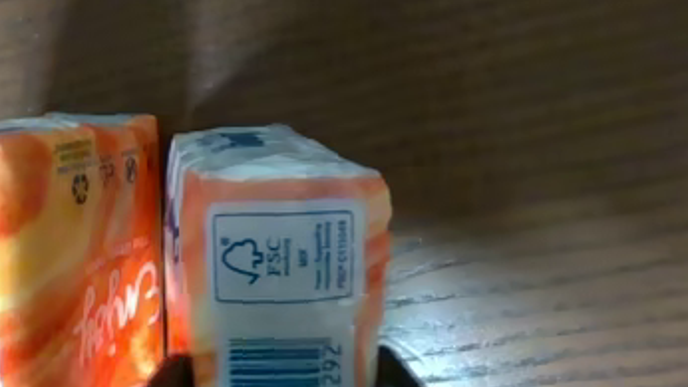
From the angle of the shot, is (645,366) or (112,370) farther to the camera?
(645,366)

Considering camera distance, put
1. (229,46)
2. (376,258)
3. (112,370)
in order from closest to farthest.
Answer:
(376,258) < (112,370) < (229,46)

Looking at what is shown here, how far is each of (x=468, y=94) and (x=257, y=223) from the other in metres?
0.067

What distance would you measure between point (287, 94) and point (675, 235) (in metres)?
0.077

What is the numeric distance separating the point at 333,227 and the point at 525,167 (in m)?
0.066

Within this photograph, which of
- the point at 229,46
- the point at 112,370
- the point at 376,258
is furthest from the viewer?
the point at 229,46

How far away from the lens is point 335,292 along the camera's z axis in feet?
0.239

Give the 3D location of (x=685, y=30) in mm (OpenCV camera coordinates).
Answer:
(60, -29, 121)

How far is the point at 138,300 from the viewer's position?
0.369 feet

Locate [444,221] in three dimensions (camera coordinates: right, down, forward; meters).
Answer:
(0.019, 0.005, 0.128)

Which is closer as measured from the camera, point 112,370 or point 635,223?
point 112,370

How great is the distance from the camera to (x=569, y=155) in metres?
0.125

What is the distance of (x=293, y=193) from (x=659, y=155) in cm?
8.3

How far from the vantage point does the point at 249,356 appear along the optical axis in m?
0.073

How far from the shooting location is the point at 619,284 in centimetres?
13.0

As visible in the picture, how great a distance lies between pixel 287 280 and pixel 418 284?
0.208 feet

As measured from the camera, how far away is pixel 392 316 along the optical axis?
0.435 ft

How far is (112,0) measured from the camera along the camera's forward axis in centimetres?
12.3

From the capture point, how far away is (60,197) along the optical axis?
87 mm

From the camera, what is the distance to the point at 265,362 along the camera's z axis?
74 mm

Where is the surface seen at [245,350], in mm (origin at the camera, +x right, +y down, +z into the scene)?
(-11, 18, 73)

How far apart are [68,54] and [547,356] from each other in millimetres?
113

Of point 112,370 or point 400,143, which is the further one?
point 400,143
